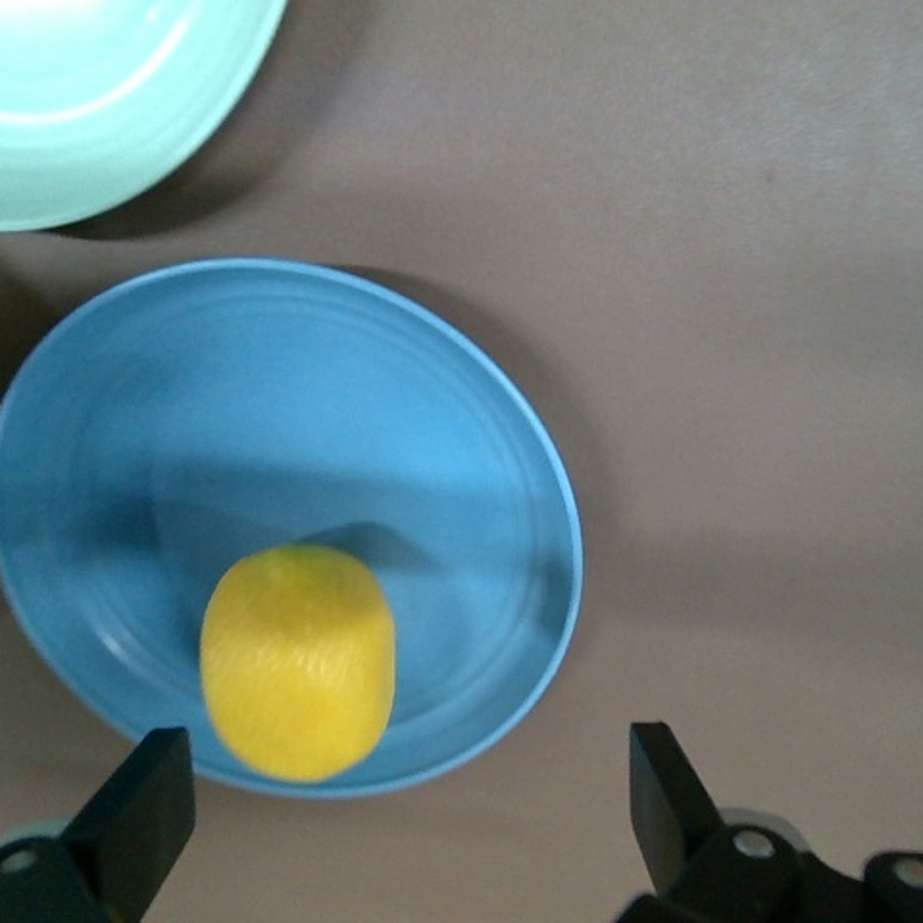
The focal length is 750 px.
**Question:** To bring the empty mint-green plate near (35, 99) to the blue plate near (283, 433), is the motion to the right or to the left in the image?
**Answer:** right

**Question:** To put the yellow-orange lemon where the empty mint-green plate near (35, 99) is, should it go right or left in the photo?
**Answer:** left

**Question:** The empty mint-green plate near (35, 99) stays where it is. Does the yellow-orange lemon need to move up or down in the image to get there?
**Answer:** up

**Question:** If someone slid the blue plate near (283, 433) over to the yellow-orange lemon, would it travel up or down in the frame?
**Answer:** down

